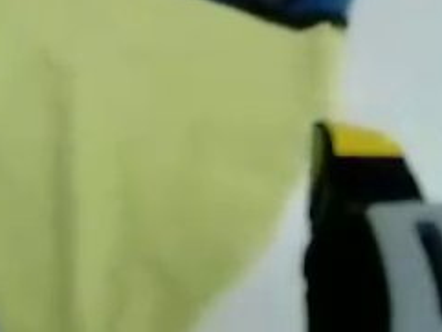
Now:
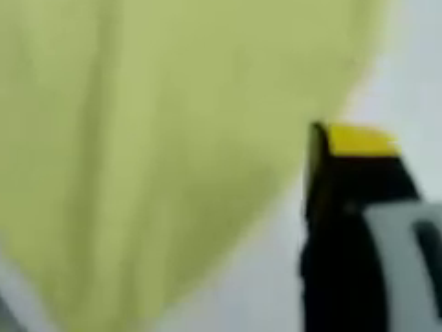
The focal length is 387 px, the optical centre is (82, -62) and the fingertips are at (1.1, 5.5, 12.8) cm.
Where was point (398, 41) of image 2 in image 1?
[350, 108]
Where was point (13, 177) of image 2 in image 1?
out of view
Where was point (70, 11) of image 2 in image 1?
[27, 121]
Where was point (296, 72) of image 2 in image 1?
[247, 159]
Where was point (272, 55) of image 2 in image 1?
[223, 145]
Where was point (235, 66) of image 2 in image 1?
[188, 161]
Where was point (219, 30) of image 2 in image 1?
[169, 125]
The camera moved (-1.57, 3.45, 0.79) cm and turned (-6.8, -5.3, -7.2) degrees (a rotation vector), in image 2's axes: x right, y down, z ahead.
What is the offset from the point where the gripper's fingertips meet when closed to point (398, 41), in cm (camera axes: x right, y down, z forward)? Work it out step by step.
Same point in image 1: (350, 108)
Lens distortion: too large to triangulate
Depth by eye: about 13.5 cm
Right of the camera: about 15.3 cm
Down from the camera: about 5.0 cm
From the fingertips = (right, down, depth) - fingertips = (15.3, 5.0, 13.5) - (1.1, 5.5, 12.8) = (14.2, -0.5, 0.7) cm
Between the fingers? no
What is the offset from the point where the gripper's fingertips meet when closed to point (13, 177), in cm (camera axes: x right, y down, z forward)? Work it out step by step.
Same point in image 1: out of view, so can't triangulate
Depth by eye: about 14.7 cm
Right of the camera: about -3.1 cm
Down from the camera: about 10.7 cm
From the fingertips = (right, down, depth) - fingertips = (-3.1, 10.7, 14.7) - (1.1, 5.5, 12.8) = (-4.2, 5.2, 1.9) cm
Between the fingers? no
